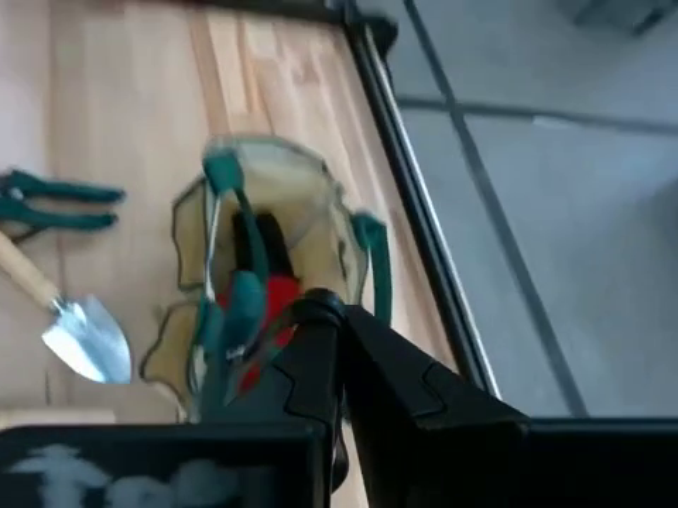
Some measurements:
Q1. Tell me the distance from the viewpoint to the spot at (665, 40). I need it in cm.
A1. approx. 310 centimeters

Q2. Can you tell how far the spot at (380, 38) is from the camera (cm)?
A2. approx. 61 centimeters

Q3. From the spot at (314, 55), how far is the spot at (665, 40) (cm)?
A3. approx. 350 centimeters

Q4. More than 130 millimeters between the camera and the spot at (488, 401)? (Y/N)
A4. N

